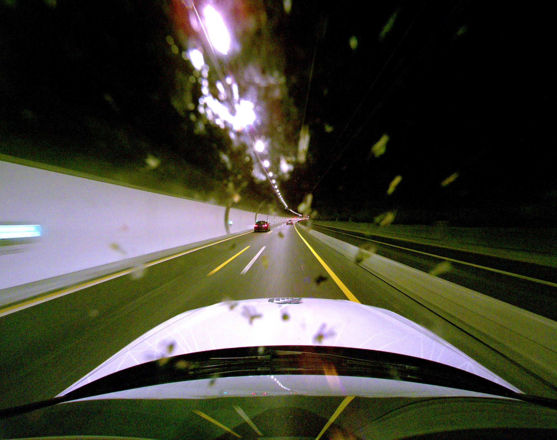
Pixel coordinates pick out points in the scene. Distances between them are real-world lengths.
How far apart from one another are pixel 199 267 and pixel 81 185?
4.69 m

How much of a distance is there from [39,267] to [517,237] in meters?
16.8

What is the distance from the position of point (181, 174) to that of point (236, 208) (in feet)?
49.0

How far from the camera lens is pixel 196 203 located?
51.1 feet

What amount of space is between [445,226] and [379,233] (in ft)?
21.0

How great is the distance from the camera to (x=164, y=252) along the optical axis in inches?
404

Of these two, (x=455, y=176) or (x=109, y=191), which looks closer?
(x=109, y=191)

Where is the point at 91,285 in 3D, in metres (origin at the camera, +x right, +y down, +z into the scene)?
(-4.71, 1.63, 5.15)

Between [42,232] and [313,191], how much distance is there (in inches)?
1603

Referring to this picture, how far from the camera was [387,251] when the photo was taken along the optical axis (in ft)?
31.0

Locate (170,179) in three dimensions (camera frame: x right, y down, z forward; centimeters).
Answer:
(-613, -212, 1138)

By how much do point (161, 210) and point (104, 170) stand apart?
4.28 metres

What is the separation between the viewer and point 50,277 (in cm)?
585

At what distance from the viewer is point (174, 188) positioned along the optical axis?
12.2 metres

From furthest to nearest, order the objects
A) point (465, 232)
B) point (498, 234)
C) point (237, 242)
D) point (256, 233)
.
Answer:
point (256, 233) > point (237, 242) > point (465, 232) > point (498, 234)

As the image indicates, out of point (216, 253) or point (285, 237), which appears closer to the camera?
point (216, 253)

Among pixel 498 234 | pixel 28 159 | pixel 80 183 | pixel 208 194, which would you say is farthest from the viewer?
pixel 208 194

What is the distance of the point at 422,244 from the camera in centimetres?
1175

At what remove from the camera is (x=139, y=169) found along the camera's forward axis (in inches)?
355

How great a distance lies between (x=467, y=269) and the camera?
19.7 feet

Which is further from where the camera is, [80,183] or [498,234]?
[498,234]

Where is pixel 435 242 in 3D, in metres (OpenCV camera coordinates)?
(8.79, 1.33, 11.96)

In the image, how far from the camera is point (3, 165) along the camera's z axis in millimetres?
4958
